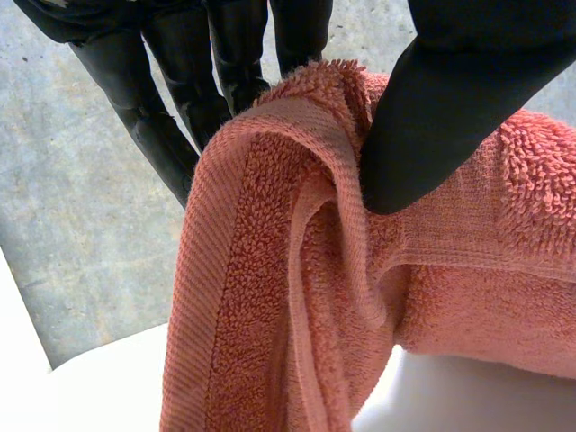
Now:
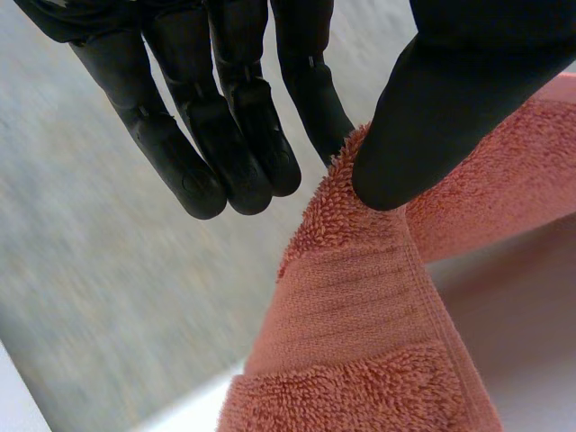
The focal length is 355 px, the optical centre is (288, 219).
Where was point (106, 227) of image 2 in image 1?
[105, 172]
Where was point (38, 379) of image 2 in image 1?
[30, 288]
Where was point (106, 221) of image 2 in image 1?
[106, 167]
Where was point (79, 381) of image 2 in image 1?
[64, 296]
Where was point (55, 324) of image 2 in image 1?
[49, 246]
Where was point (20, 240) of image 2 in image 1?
[28, 169]
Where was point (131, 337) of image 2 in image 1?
[113, 270]
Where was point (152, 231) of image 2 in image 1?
[145, 184]
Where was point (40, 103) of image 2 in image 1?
[61, 49]
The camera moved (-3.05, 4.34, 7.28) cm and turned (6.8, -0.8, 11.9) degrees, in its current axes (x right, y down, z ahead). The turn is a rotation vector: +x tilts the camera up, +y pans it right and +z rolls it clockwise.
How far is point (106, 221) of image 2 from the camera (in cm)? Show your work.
In image 1: (106, 167)
Lens distortion: small
With the camera's turn undone = (106, 167) rotated by (-6.8, 0.8, -11.9) degrees = (111, 247)
Disparity in y = 247 - 221 = 26 px
Pixels from centre = 247 - 219 = 28 px
Depth = (focal length * move down - pixels from centre * move ahead) / disparity = (355 * 4.34 - 28 * 7.28) / 26 = (1540.7 - 203.84) / 26 = 1336.86 / 26 = 51.4 cm
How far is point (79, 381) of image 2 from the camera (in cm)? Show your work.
In image 1: (64, 296)
Lens distortion: small
With the camera's turn undone = (64, 296) rotated by (-6.8, 0.8, -11.9) degrees = (87, 387)
Disparity in x = 87 - 79 = 8 px, too small to triangulate
Depth ~ 48.9 cm
